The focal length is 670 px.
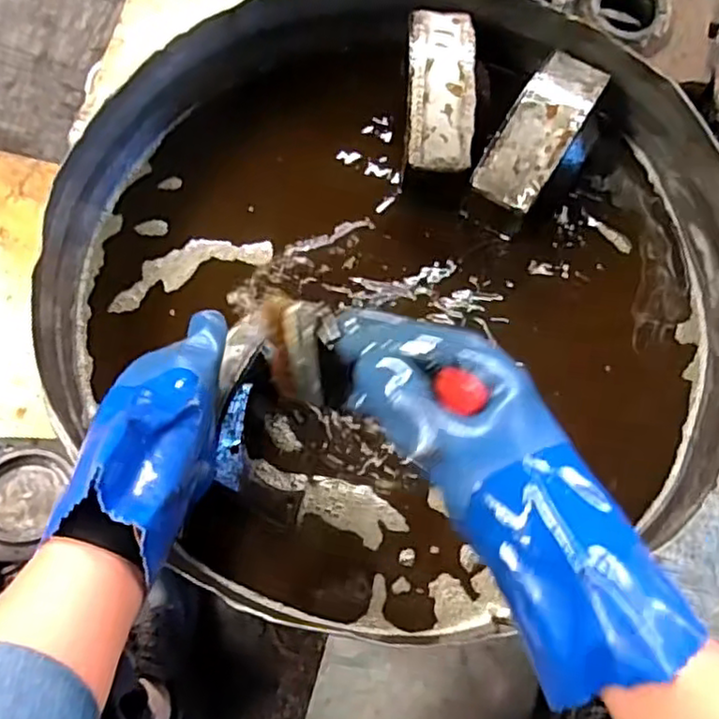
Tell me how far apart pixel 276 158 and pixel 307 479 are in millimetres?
301

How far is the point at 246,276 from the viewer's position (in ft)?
1.96

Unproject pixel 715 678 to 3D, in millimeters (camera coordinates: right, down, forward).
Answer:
(156, 140, 287)

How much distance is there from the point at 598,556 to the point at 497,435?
7.4 cm

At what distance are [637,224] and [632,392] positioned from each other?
0.537 ft

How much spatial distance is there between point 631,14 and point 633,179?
315mm

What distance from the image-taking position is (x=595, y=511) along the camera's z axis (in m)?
0.33

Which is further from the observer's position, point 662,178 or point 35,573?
point 662,178

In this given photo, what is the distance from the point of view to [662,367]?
1.903 feet

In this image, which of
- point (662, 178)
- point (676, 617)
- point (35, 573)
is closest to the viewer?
point (676, 617)

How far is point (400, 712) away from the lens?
732 millimetres

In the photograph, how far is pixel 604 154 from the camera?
0.66 m

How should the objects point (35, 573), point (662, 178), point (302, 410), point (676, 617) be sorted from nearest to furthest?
point (676, 617) → point (35, 573) → point (302, 410) → point (662, 178)

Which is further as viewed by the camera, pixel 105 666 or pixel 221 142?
pixel 221 142

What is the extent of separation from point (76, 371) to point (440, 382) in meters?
0.34

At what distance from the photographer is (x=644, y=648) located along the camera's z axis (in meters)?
0.29

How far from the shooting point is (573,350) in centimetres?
58.3

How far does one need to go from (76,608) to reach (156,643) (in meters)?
0.39

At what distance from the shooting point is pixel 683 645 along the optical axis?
29.4 cm

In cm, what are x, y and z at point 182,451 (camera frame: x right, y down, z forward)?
(-10.3, 5.4, 39.0)

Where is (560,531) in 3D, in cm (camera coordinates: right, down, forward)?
(9.6, 8.2, 31.6)

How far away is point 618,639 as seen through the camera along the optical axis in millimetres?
295

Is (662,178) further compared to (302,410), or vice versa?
(662,178)
